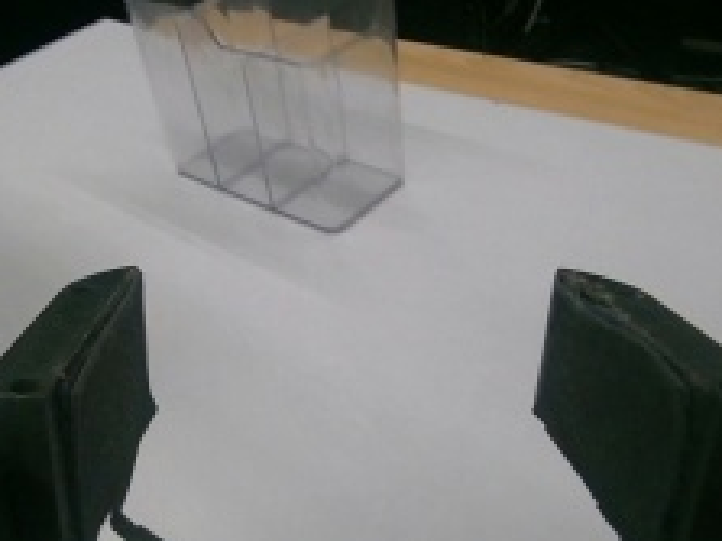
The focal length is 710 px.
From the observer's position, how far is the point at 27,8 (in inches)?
31.03

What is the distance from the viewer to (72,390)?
68 millimetres

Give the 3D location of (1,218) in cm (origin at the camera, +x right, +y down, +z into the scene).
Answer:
(-20.4, -3.0, 38.2)

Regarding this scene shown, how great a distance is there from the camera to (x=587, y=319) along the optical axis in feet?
0.299

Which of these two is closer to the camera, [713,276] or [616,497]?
[616,497]

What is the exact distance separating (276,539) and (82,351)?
0.163 meters

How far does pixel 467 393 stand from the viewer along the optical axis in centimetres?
25.8

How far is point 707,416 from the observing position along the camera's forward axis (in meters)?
0.072

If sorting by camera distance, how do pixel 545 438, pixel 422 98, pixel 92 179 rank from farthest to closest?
pixel 422 98, pixel 92 179, pixel 545 438

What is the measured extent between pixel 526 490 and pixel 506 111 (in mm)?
255

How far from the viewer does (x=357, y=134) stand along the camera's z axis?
327 millimetres

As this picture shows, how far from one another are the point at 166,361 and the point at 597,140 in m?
0.250

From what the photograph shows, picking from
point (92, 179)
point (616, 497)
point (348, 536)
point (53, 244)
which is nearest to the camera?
point (616, 497)

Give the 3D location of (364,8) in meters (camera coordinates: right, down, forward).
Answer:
(0.000, -0.118, 0.325)

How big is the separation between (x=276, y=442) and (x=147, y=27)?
0.217m

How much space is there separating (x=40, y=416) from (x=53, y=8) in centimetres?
89.0

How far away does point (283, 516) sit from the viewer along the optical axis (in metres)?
0.223

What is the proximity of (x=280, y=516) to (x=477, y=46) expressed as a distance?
1.675 m

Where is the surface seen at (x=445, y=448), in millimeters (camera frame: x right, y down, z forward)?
(28, 61, 240)

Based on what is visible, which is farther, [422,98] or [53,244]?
[422,98]

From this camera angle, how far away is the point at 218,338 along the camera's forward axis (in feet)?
0.956

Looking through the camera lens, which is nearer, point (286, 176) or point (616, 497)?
point (616, 497)

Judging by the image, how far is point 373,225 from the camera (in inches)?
13.56
